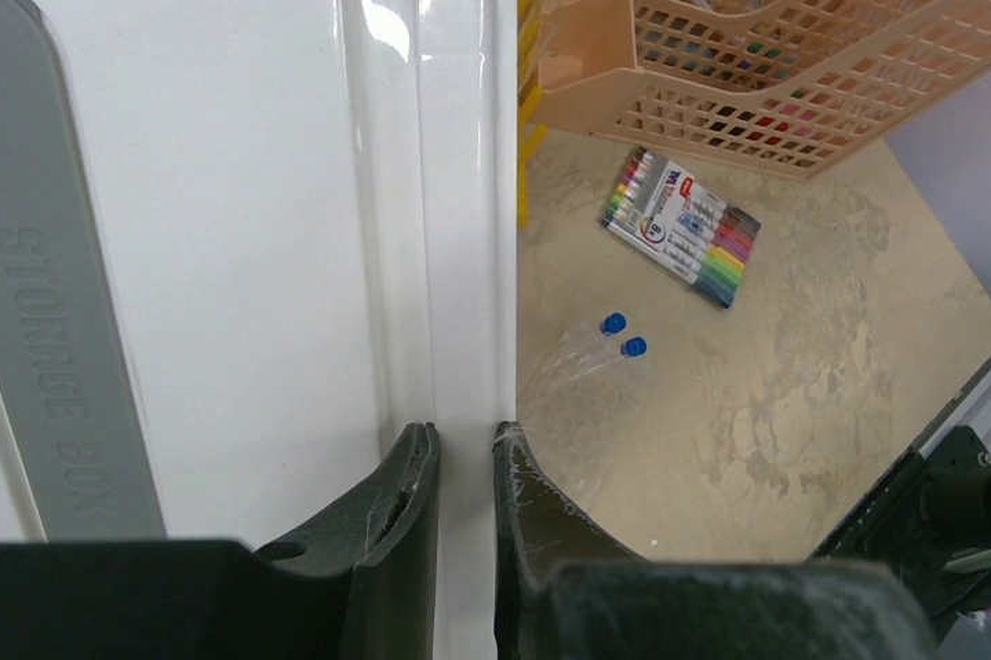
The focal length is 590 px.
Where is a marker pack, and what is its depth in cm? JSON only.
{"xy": [669, 217], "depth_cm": 52.5}
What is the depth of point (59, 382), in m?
0.137
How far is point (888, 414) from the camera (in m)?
0.572
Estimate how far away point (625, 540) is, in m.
0.450
